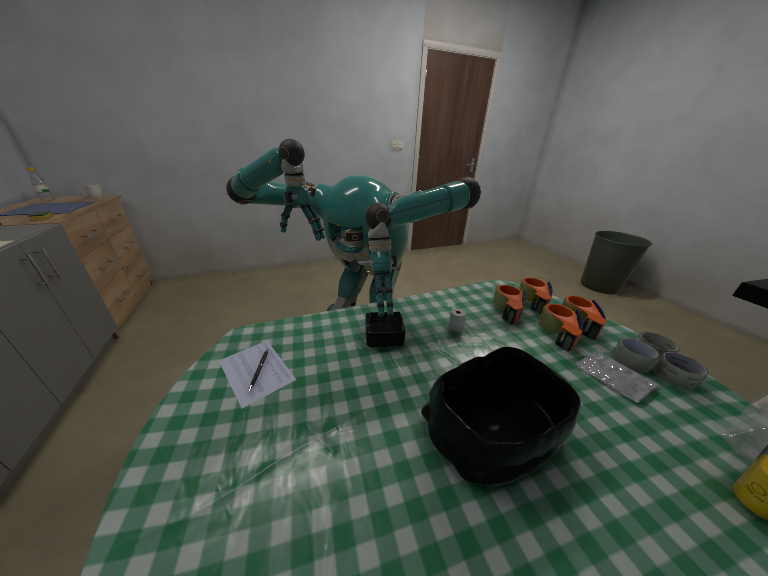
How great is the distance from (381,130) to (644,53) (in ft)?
8.072

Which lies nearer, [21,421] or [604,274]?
[21,421]

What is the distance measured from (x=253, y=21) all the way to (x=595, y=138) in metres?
3.397

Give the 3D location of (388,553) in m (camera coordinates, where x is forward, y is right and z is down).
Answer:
(0.390, 0.006, 0.380)

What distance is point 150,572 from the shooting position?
0.366m

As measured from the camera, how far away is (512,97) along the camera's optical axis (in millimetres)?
3032

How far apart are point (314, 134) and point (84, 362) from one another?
91.62 inches

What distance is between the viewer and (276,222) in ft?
9.048

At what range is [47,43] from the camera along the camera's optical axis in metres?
1.755

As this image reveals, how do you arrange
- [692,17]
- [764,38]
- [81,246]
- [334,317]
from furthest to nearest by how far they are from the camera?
[692,17]
[764,38]
[81,246]
[334,317]

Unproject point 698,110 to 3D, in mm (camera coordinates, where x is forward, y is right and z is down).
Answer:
(2216, 2556, -1443)

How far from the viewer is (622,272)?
2.513m

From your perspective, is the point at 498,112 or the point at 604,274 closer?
the point at 604,274

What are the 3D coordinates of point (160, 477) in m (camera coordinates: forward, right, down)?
(0.465, -0.381, 0.323)

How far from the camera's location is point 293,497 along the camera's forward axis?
44.6 cm

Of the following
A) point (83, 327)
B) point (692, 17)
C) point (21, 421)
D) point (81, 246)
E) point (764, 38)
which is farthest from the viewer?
point (692, 17)

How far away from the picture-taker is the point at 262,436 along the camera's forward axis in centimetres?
53.3

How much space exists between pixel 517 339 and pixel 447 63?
116.51 inches

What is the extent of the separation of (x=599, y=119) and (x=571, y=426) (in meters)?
3.696

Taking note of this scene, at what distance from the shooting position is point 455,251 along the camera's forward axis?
3.527 meters

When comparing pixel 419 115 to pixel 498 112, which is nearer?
pixel 419 115

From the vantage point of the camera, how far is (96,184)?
79.38 inches

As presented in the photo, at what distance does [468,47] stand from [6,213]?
372.0 cm
